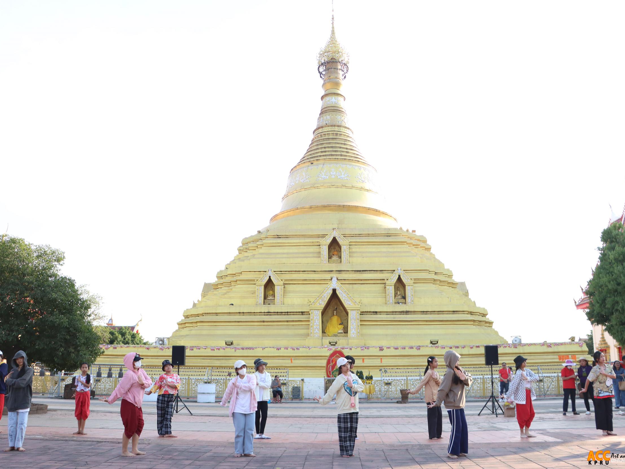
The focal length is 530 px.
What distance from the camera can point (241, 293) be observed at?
1219 inches

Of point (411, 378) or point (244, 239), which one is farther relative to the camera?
point (244, 239)

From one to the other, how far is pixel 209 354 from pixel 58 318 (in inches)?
441

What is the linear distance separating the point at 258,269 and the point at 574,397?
777 inches

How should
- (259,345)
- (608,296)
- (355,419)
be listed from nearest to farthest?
1. (355,419)
2. (608,296)
3. (259,345)

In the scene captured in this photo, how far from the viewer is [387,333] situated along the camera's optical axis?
2776cm

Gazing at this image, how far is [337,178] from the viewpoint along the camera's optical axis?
36.8 metres

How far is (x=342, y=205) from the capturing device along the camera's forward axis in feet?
115

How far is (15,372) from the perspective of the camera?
10.6m

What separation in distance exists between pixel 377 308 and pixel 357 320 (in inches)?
58.4

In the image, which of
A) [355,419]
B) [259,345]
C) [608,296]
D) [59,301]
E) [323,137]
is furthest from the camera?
[323,137]

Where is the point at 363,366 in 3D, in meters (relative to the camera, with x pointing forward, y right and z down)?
(25.57, 2.48, 6.36)

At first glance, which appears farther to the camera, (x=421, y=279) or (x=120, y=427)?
(x=421, y=279)

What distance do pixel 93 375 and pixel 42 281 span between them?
10.1 metres

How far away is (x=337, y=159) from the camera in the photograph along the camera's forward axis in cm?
3765

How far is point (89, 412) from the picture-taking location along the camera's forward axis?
52.3ft

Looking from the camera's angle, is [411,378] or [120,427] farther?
[411,378]

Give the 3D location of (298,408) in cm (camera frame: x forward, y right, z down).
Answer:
(1891, -50, 619)

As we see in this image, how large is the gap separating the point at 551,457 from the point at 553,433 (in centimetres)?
326

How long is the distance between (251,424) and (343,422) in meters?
1.65

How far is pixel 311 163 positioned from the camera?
3808 cm

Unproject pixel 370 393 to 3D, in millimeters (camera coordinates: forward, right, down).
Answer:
(22463, 2453, 6763)

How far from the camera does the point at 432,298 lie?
96.3ft
